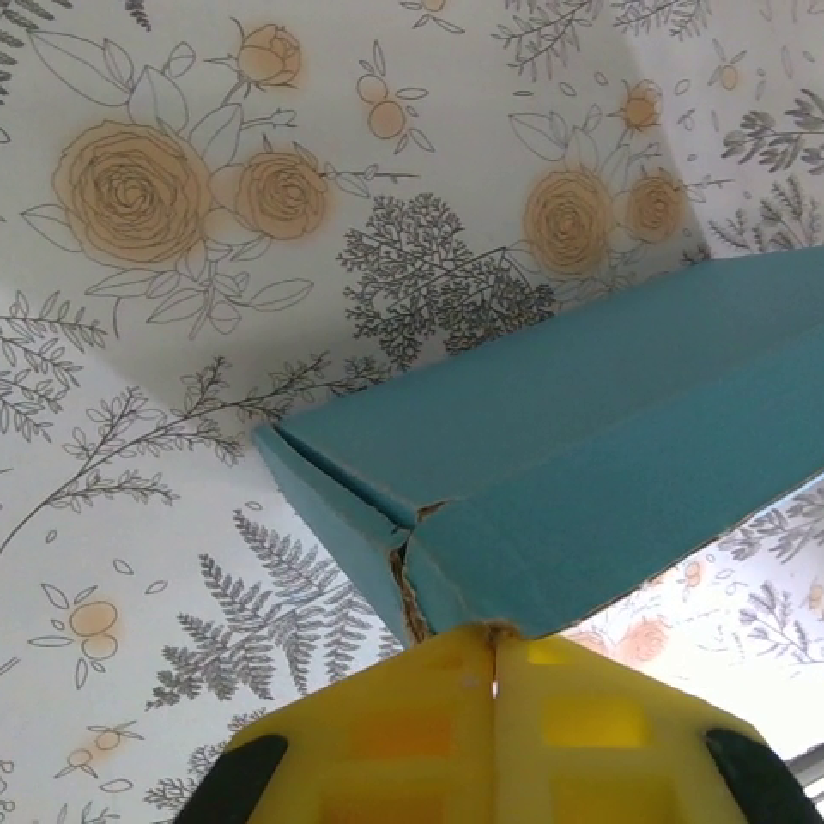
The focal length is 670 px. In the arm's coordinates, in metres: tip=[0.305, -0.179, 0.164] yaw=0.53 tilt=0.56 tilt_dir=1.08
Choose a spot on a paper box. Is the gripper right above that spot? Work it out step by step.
Paper box: pixel (515, 481)
Spot straight below the gripper: (435, 598)
Gap right in the picture: about 0.016 m
Gap up in the picture: about 0.018 m
Picture right, in the arm's axes = (cos(yaw), sin(yaw)) = (cos(0.53), sin(0.53)) = (0.863, 0.506)
Picture up, in the arm's axes = (-sin(yaw), cos(yaw)) = (-0.506, 0.863)
Move = gap right * picture right + gap up * picture up = 0.016 * (0.863, 0.506) + 0.018 * (-0.506, 0.863) = (0.005, 0.024) m
Goal = tip + move = (0.305, -0.179) + (0.005, 0.024) = (0.310, -0.155) m
Length of the move = sqrt(0.005^2 + 0.024^2) = 0.025 m
Lined up (within 0.02 m)? 0.025 >= 0.02, so no
